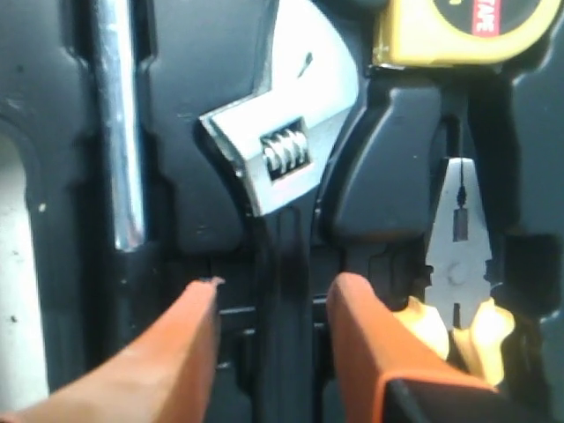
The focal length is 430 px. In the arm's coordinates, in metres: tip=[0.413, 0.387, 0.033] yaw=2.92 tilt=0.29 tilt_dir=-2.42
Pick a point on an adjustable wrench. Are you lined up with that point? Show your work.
Adjustable wrench: at (282, 159)
Going straight down, the gripper lands at: (268, 286)
Offset right in the image ≈ 0.003 m
Offset up in the image ≈ 0.040 m
Image right, in the arm's axes = (cos(yaw), sin(yaw)) = (cos(2.92), sin(2.92)) = (-0.976, 0.220)
Image up, in the arm's axes = (-sin(yaw), cos(yaw)) = (-0.220, -0.976)
Move = offset right × image right + offset up × image up = 0.003 × (-0.976, 0.220) + 0.040 × (-0.220, -0.976) = (-0.012, -0.038) m
New position = tip + move = (0.413, 0.387) + (-0.012, -0.038) = (0.401, 0.349) m
Distance to move = √((-0.012)² + (-0.038)²) = 0.040 m
Lined up (within 0.02 m)? 0.040 ≥ 0.02, so no
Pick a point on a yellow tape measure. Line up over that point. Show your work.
Yellow tape measure: at (449, 32)
Going straight down, the gripper lands at: (268, 286)
Offset right in the image ≈ 0.054 m
Offset up in the image ≈ 0.079 m
Image right, in the arm's axes = (cos(yaw), sin(yaw)) = (cos(2.92), sin(2.92)) = (-0.976, 0.220)
Image up, in the arm's axes = (-sin(yaw), cos(yaw)) = (-0.220, -0.976)
Move = offset right × image right + offset up × image up = 0.054 × (-0.976, 0.220) + 0.079 × (-0.220, -0.976) = (-0.070, -0.065) m
New position = tip + move = (0.413, 0.387) + (-0.070, -0.065) = (0.343, 0.322) m
Distance to move = √((-0.070)² + (-0.065)²) = 0.096 m
Lined up already (within 0.02 m)? 0.096 ≥ 0.02, so no
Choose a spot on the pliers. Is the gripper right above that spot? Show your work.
Pliers: at (459, 256)
Going straight down, the gripper lands at: (268, 286)
Offset right in the image ≈ 0.069 m
Offset up in the image ≈ 0.006 m
Image right, in the arm's axes = (cos(yaw), sin(yaw)) = (cos(2.92), sin(2.92)) = (-0.976, 0.220)
Image up, in the arm's axes = (-sin(yaw), cos(yaw)) = (-0.220, -0.976)
Move = offset right × image right + offset up × image up = 0.069 × (-0.976, 0.220) + 0.006 × (-0.220, -0.976) = (-0.069, 0.009) m
New position = tip + move = (0.413, 0.387) + (-0.069, 0.009) = (0.344, 0.396) m
Distance to move = √((-0.069)² + 0.009²) = 0.070 m
Lined up (within 0.02 m)? 0.070 ≥ 0.02, so no
